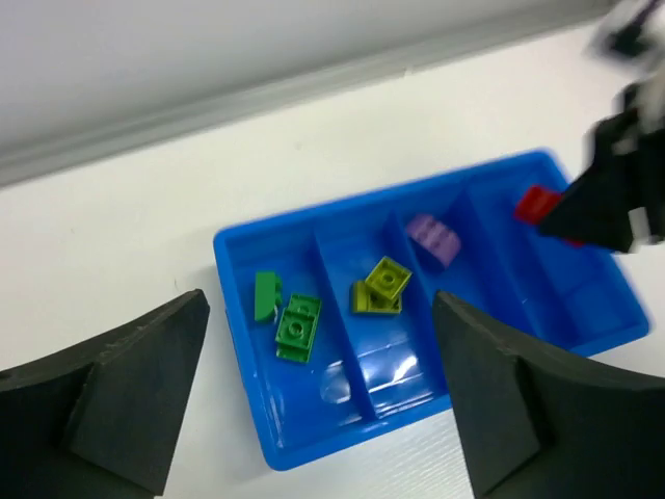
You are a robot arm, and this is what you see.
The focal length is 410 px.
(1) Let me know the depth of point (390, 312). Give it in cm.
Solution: Around 39.8 cm.
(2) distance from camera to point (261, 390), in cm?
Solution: Around 31.1 cm.
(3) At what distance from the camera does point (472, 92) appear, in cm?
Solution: Around 55.0 cm.
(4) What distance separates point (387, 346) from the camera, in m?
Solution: Around 0.407 m.
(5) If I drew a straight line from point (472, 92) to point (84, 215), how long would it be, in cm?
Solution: Around 50.4 cm.
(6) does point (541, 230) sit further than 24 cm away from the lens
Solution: Yes.
